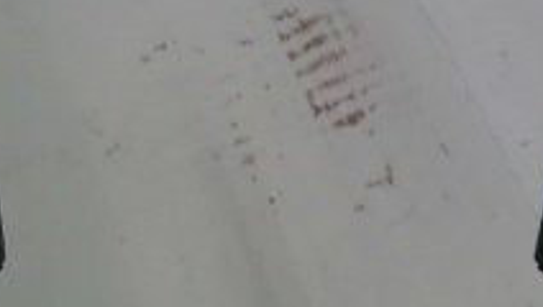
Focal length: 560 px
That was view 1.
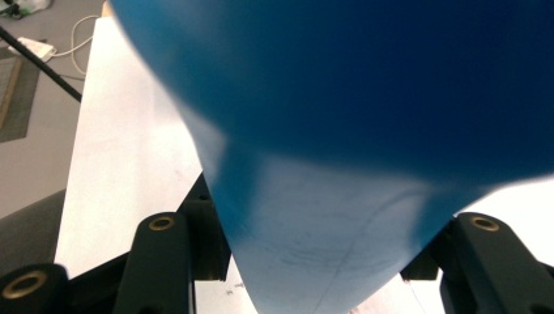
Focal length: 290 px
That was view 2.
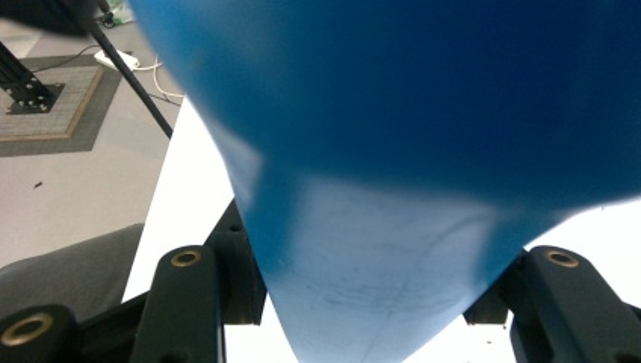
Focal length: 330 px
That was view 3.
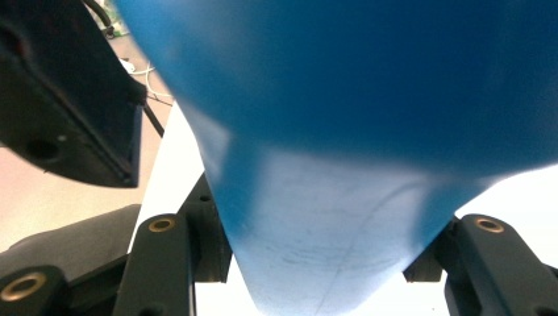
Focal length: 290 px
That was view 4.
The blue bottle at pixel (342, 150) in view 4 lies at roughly 4 cm from the camera.
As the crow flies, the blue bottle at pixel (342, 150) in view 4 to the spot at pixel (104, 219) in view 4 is 45 cm.
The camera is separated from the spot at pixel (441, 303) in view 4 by 24 cm.
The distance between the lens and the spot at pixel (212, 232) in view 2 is 8 cm.
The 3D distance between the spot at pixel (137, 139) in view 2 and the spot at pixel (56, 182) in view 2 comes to 102 cm.
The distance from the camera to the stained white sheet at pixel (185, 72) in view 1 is 29 cm.
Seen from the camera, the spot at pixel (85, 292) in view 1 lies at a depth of 26 cm.
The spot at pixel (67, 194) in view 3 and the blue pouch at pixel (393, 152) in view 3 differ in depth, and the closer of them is the blue pouch at pixel (393, 152) in view 3.
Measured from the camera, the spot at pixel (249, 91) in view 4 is 4 cm away.
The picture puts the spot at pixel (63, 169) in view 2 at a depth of 109 cm.
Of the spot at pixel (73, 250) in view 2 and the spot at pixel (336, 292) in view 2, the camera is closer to the spot at pixel (336, 292) in view 2.
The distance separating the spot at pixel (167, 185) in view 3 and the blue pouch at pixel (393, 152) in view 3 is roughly 33 cm.
